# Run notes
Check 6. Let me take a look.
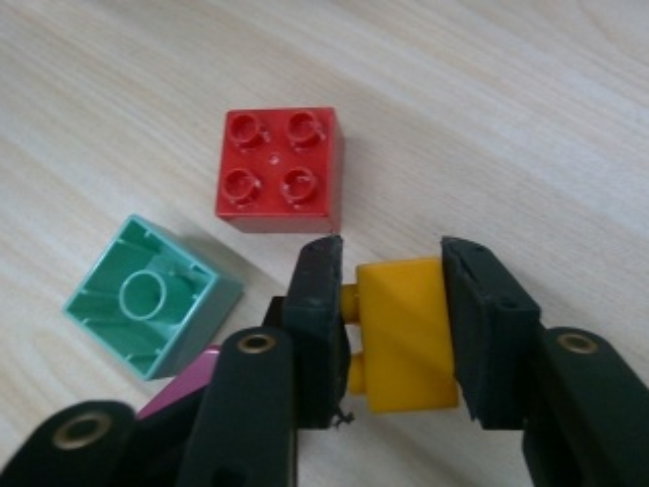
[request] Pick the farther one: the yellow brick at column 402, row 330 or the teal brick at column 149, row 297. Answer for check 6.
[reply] The teal brick
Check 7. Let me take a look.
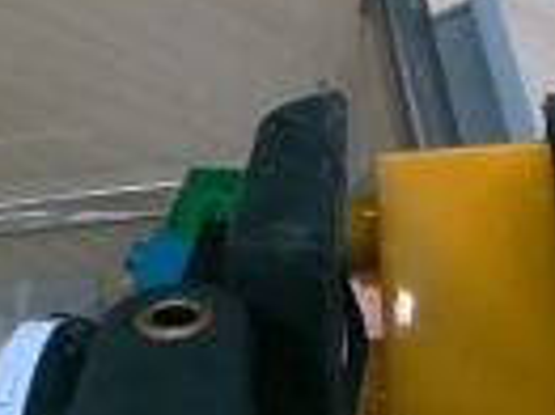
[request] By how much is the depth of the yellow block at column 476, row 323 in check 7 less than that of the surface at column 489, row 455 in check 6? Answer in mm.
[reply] 21 millimetres
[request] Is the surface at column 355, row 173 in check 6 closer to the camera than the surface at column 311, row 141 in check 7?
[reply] Nope
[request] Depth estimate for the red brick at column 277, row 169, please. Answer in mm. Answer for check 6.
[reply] Around 120 millimetres
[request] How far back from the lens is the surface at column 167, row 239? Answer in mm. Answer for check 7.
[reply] Around 278 millimetres
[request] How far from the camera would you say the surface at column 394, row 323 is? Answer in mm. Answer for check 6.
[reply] Around 90 millimetres
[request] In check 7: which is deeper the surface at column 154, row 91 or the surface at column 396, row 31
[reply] The surface at column 154, row 91
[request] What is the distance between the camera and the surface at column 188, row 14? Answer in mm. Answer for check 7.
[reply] Around 258 millimetres
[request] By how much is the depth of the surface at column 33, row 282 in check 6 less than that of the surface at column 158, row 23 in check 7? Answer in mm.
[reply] 109 millimetres
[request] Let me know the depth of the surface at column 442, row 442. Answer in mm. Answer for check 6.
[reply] Around 116 millimetres
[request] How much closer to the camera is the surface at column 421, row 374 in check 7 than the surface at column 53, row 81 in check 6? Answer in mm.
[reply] 75 millimetres
